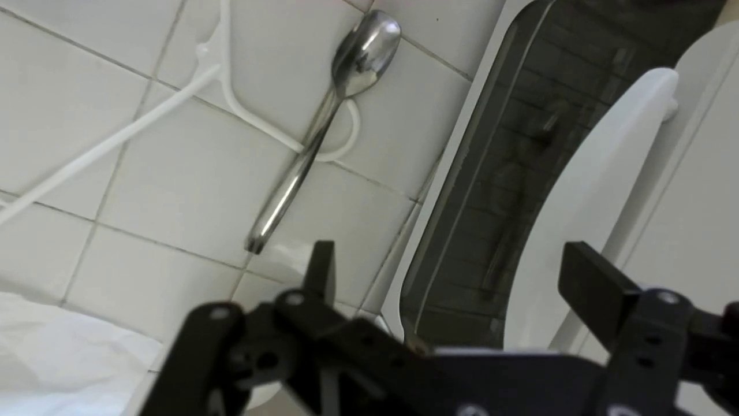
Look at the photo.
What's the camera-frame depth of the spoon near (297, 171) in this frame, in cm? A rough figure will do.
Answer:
33
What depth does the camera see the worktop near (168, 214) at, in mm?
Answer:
319
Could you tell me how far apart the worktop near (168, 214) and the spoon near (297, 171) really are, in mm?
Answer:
101
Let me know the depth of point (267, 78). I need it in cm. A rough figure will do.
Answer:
31
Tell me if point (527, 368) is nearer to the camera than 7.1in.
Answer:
yes
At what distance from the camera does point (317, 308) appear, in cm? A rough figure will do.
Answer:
11
